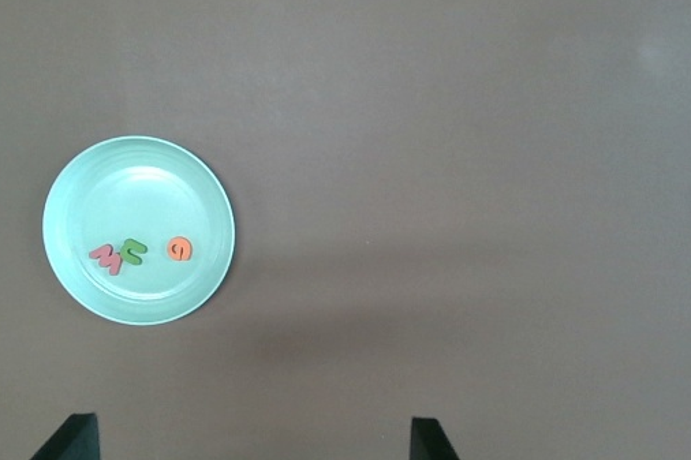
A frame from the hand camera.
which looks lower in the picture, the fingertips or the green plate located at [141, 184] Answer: the fingertips
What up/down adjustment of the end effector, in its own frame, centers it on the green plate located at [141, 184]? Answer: up by 2.6 in
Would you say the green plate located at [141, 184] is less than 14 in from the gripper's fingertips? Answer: no
